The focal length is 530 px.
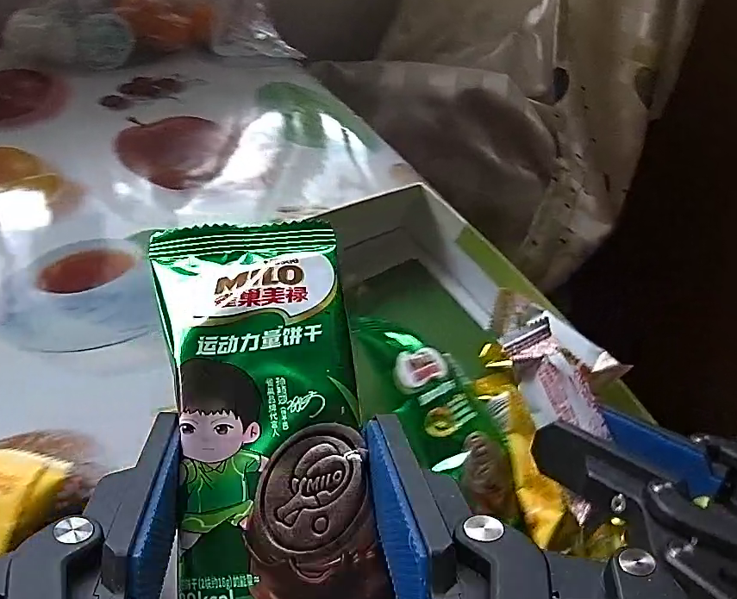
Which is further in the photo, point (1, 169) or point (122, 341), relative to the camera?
point (1, 169)

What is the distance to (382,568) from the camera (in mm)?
101

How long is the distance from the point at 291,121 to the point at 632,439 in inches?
12.34

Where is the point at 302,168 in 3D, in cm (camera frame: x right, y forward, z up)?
(-4.2, 34.0, 8.6)

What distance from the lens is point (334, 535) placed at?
0.102 metres

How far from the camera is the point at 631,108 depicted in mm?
558

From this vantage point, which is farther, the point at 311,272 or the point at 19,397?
the point at 19,397

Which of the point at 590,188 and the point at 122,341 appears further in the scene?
the point at 590,188

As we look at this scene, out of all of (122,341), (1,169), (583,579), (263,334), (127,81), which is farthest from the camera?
(127,81)

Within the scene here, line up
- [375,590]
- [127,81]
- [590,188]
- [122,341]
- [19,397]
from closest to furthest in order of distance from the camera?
1. [375,590]
2. [19,397]
3. [122,341]
4. [127,81]
5. [590,188]

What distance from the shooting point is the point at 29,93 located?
0.308 meters

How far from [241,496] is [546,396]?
0.345 feet

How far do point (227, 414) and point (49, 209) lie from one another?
0.689ft

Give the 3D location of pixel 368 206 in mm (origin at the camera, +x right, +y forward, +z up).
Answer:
(1, 281, 49)

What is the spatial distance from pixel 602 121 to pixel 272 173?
43.7cm

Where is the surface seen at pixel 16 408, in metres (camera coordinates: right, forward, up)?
(-0.140, 0.176, -0.046)

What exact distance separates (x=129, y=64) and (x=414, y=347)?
32.9 centimetres

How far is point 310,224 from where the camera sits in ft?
0.502

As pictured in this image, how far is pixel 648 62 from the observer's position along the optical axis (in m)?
0.525

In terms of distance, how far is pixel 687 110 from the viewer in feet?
2.207

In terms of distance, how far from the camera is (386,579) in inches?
3.95

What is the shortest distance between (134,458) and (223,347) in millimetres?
98

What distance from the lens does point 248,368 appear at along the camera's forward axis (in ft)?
0.392
